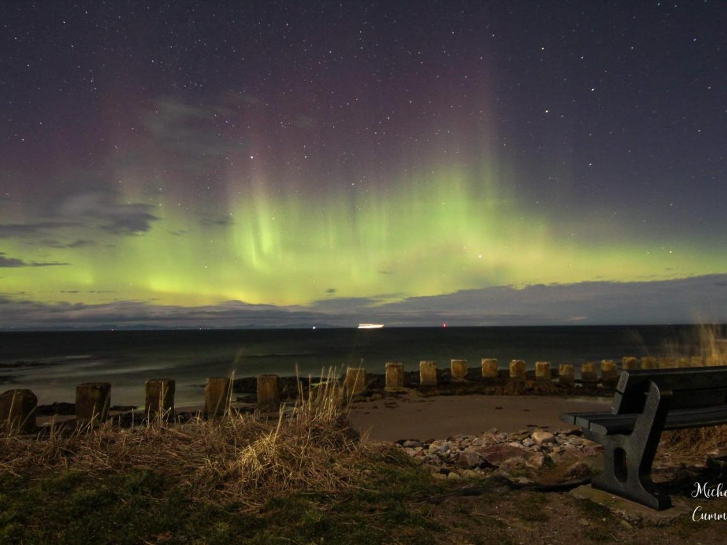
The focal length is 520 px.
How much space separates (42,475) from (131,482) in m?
1.05

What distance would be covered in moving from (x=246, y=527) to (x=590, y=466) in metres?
3.53

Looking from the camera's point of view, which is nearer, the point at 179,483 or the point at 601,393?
the point at 179,483

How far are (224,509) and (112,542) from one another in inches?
34.5

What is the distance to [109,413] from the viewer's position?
40.4ft

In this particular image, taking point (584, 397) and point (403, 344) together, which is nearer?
point (584, 397)

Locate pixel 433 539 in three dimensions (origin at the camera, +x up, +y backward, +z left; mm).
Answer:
(-1847, -3566, -484)

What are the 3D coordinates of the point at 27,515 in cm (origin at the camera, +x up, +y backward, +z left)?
(-188, -392, 259)

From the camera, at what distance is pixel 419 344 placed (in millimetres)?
67781

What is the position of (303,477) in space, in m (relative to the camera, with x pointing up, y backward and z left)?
(-1.89, -4.74, 0.55)

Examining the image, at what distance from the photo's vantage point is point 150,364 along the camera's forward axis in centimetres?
3709

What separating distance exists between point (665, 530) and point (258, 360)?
39.6 metres

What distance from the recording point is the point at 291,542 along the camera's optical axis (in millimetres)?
3537

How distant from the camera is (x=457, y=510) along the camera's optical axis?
13.5ft

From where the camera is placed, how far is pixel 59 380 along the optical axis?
1125 inches

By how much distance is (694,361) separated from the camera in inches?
409

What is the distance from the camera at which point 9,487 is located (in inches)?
178

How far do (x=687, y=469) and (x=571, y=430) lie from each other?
4375mm

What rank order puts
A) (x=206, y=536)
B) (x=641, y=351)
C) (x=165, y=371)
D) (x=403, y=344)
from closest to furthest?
1. (x=206, y=536)
2. (x=165, y=371)
3. (x=641, y=351)
4. (x=403, y=344)

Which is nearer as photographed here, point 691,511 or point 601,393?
point 691,511

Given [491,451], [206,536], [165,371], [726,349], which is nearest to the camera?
[206,536]

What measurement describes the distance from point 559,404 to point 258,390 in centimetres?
783

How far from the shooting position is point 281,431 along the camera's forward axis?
532 centimetres
